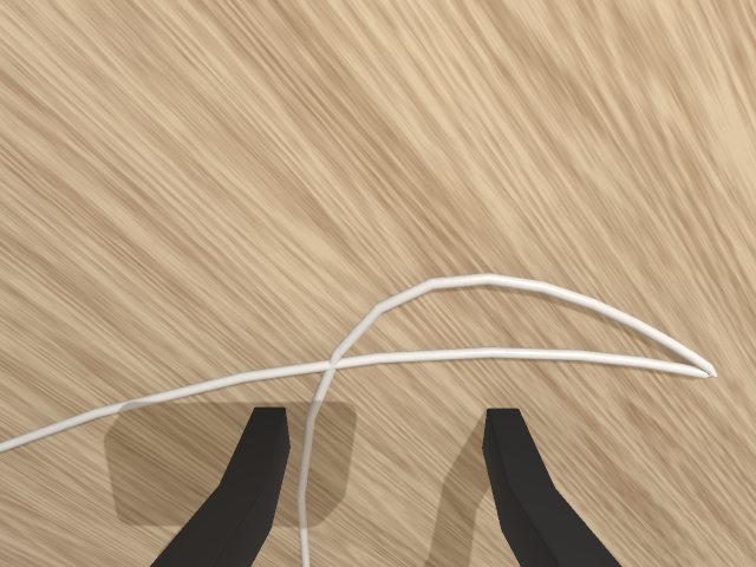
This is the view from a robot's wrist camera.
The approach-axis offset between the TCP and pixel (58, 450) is 0.6 centimeters.
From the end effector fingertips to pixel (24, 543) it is 16.0 centimeters.
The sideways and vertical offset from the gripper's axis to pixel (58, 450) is 11.1 centimeters left and 1.7 centimeters down.
